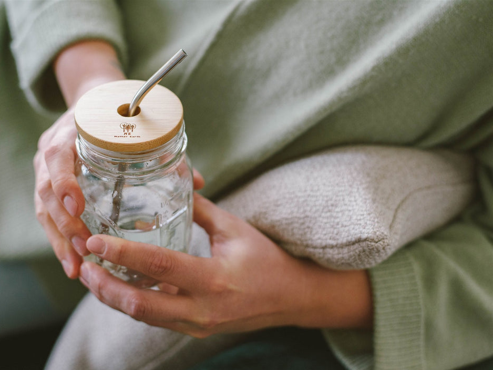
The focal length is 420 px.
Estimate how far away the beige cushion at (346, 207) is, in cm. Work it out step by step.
Edges: (218, 202), (475, 187)
Actual size: about 24.2 cm
Size in the image = sqrt((475 - 218)^2 + (202 - 187)^2) = 257 px
Distance from the camera = focal length * actual size / size in the image = 420 * 24.2 / 257 = 39.5 cm
